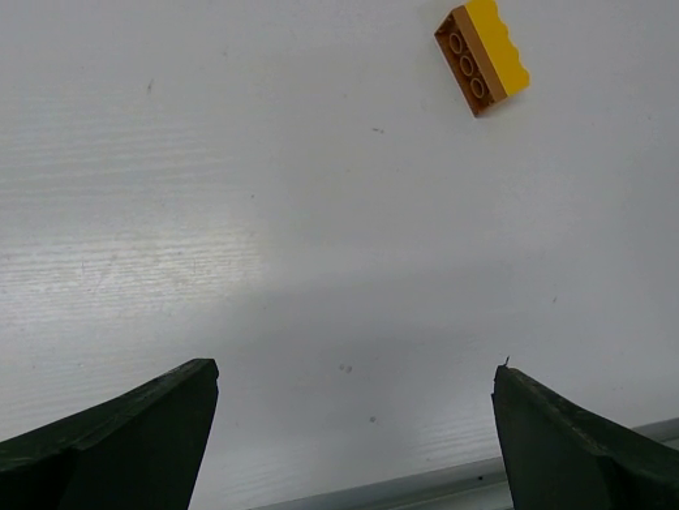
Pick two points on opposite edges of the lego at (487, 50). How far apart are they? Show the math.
True size ≈ 4.2 cm
Endpoints: (451, 69), (509, 40)
Apparent size = √((509 − 451)² + (69 − 40)²) = 65 px
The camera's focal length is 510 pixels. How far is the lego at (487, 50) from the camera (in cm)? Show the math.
Depth = focal length × true size ÷ apparent size = 510 × 4.2 ÷ 65 = 33.0 cm
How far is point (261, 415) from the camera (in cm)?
33.2
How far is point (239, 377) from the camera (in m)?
0.328
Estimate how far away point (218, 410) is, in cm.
32.6
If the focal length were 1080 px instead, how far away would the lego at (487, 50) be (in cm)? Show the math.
Depth = focal length × true size ÷ apparent size = 1080 × 4.2 ÷ 65 = 69.8 cm
